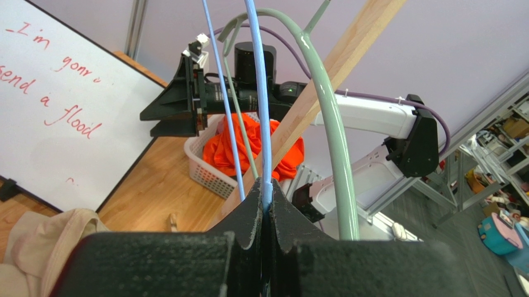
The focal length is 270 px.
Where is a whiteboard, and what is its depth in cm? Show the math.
Location: (76, 139)
Opposite edges: (9, 178), (93, 43)
Span in the image = sqrt((93 - 9)^2 + (178 - 43)^2) = 159 px
True span ≈ 29.6 cm
Distance from the camera = focal length * true span / span in the image = 270 * 29.6 / 159 = 50.3 cm
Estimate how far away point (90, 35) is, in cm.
78.0
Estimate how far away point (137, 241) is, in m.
0.034
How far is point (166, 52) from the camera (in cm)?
92.5
